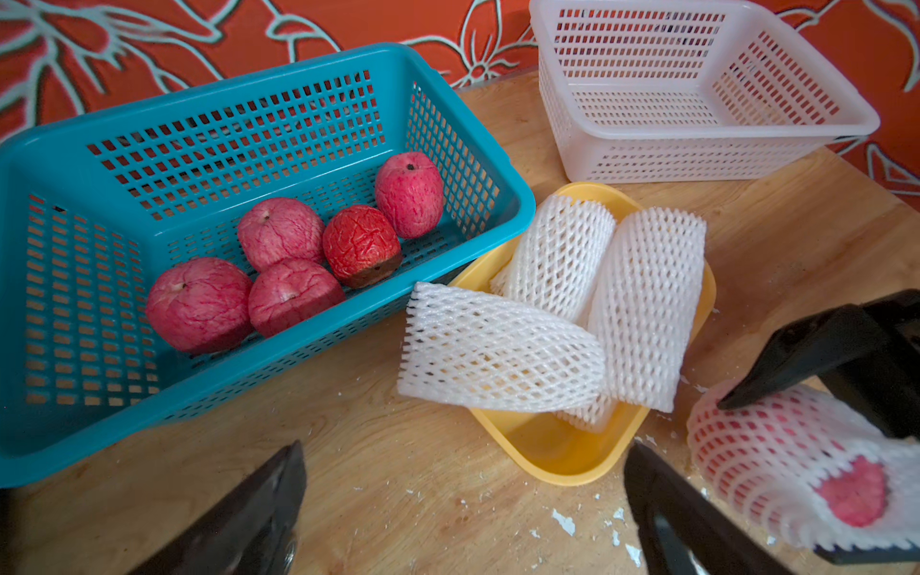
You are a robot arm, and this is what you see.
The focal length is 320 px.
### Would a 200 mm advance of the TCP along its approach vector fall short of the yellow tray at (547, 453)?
no

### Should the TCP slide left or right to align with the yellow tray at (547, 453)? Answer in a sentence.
To grasp the yellow tray at (547, 453), the jaws have to slide right.

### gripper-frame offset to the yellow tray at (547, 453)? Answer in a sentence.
The TCP reaches the yellow tray at (547, 453) after a tool-frame translation of 67 mm to the right, 150 mm down and 112 mm forward.

